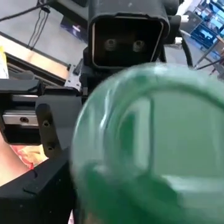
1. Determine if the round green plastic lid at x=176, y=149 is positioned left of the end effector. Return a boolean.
False
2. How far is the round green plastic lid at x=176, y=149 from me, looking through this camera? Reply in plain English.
Along the camera's viewing axis, the round green plastic lid at x=176, y=149 is 7cm out.
